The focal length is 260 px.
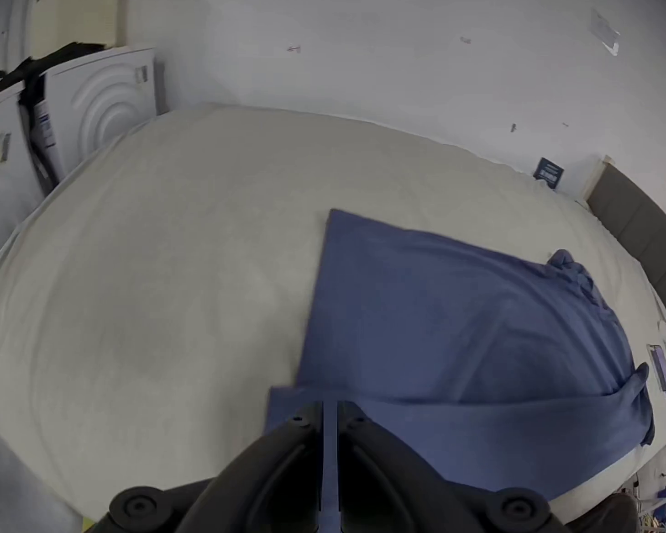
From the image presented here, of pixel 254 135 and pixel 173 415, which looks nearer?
pixel 173 415

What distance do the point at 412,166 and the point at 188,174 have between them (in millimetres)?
497

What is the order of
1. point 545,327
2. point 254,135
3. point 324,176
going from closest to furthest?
point 545,327
point 324,176
point 254,135

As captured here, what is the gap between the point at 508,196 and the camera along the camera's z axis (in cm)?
61.0

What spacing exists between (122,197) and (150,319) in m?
0.298

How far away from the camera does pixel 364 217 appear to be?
384 mm

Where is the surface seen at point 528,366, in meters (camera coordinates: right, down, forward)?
(0.239, 0.115, 0.241)

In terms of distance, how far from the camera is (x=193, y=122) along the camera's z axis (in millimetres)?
670

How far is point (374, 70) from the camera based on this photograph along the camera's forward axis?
33.28 inches

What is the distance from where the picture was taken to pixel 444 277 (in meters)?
0.320

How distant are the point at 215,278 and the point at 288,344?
4.50 inches

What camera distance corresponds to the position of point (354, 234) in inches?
13.88

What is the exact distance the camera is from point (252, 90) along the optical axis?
936 mm

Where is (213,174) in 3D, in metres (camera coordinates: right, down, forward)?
(-0.215, -0.171, 0.425)

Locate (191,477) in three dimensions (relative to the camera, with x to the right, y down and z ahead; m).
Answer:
(-0.111, 0.159, 0.134)

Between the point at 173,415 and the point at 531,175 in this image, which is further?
the point at 531,175

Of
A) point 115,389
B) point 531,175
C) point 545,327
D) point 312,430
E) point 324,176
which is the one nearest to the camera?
point 312,430

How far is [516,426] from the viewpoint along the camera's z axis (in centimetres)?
18.6

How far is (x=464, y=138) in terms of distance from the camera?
975mm

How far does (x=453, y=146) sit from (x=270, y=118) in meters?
0.667

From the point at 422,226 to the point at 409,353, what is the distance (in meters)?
0.227

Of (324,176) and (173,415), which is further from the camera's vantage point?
(324,176)

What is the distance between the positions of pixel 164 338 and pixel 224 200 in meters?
0.235
